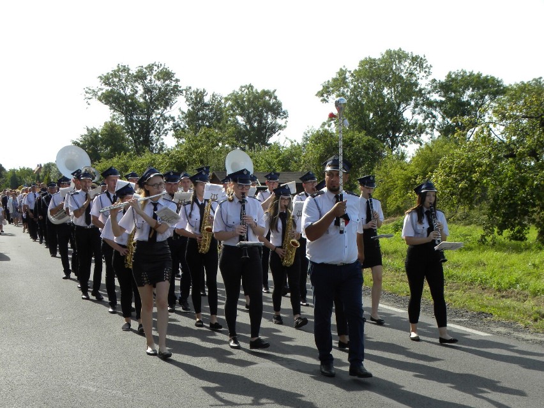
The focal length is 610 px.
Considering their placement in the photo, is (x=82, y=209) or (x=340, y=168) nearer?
(x=340, y=168)

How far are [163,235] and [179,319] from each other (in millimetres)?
2518

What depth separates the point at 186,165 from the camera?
133 ft

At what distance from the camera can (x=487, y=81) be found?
228 feet

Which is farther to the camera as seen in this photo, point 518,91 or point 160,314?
point 518,91

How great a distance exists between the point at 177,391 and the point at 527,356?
3.95 meters

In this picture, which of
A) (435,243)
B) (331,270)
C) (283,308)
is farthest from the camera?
(283,308)

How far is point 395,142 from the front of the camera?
7231 cm

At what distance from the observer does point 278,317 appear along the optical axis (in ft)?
29.0

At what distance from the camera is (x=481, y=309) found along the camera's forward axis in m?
9.68

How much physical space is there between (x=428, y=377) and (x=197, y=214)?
4.29 metres

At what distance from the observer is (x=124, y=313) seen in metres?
8.40

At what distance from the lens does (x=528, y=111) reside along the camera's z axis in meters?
15.7

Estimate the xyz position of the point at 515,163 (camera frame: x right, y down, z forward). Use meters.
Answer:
(6.05, -1.02, 15.06)

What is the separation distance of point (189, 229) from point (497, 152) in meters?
9.80

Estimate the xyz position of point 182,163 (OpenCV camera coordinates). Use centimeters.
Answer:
(-594, -272, 4041)

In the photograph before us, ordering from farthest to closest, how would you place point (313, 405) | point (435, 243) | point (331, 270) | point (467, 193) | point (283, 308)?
point (467, 193)
point (283, 308)
point (435, 243)
point (331, 270)
point (313, 405)

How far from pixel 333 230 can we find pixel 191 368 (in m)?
2.13

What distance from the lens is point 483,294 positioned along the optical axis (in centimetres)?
1094

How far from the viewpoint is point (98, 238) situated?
1082 centimetres

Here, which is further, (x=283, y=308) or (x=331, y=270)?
(x=283, y=308)

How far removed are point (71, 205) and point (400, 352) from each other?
21.7ft

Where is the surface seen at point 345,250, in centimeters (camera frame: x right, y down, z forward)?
(74, 47, 614)
